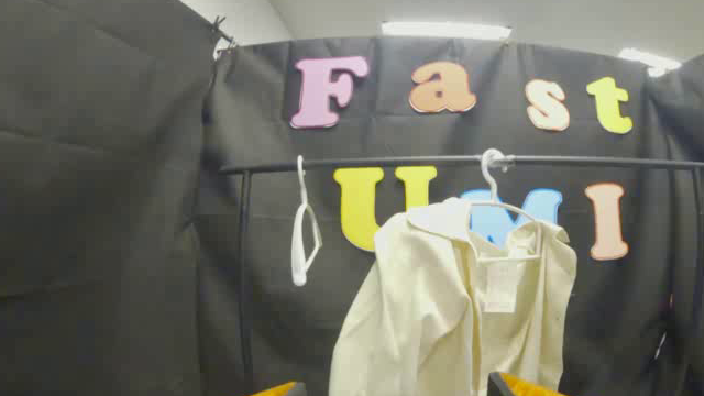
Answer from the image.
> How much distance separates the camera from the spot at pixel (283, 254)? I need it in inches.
45.9 in
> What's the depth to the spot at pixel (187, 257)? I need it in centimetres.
112.7 cm
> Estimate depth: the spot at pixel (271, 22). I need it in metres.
2.508 m
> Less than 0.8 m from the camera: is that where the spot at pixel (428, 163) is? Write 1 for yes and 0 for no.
1
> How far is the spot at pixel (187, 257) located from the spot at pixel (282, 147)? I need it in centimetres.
56.7 cm
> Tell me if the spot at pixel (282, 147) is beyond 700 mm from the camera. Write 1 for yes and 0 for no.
1
